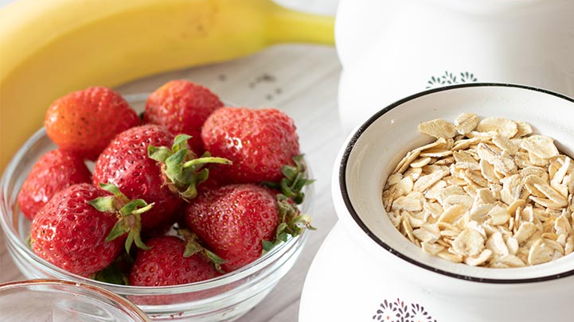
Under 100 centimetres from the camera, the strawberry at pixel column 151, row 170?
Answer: yes
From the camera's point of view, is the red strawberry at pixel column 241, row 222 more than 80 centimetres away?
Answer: no
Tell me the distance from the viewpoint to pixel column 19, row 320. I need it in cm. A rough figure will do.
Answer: Somewhere near 44 centimetres.
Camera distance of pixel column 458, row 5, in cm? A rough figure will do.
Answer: Around 47 centimetres.
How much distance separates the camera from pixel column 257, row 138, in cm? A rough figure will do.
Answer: It's about 48 centimetres away.
